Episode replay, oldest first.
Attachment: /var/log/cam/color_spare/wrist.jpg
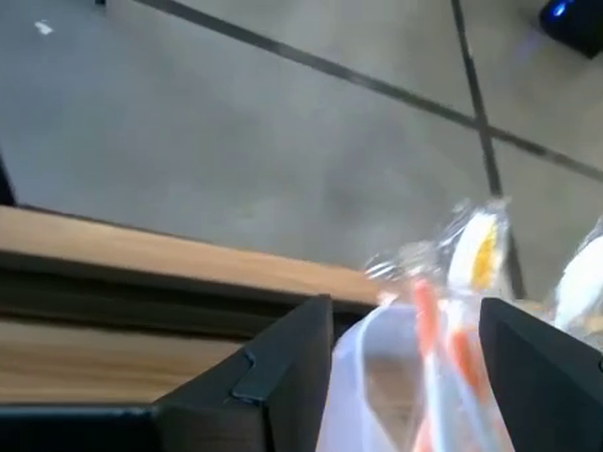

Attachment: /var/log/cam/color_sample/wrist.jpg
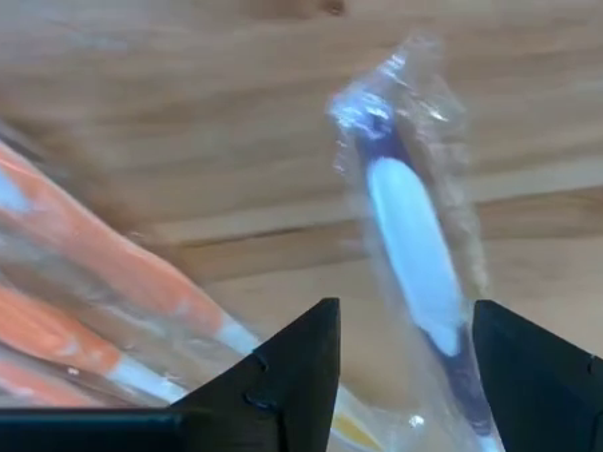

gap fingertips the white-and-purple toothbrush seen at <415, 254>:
1.7 centimeters
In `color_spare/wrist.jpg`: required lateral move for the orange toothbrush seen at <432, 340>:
right
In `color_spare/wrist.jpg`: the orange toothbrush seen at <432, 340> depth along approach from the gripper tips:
2.0 centimeters
